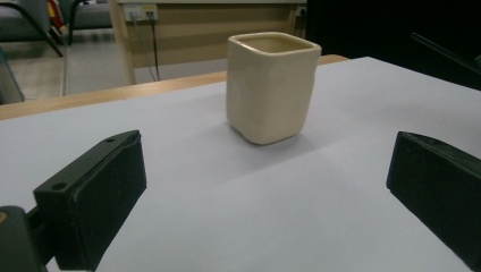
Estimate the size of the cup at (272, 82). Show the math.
Actual size ≈ 13.6 cm
Opposite edges: (271, 143), (274, 32)
Size in the image = √((274 − 271)² + (143 − 32)²) = 111 px
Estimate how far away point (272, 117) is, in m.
0.263
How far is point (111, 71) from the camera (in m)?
2.438
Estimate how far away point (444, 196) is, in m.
0.072
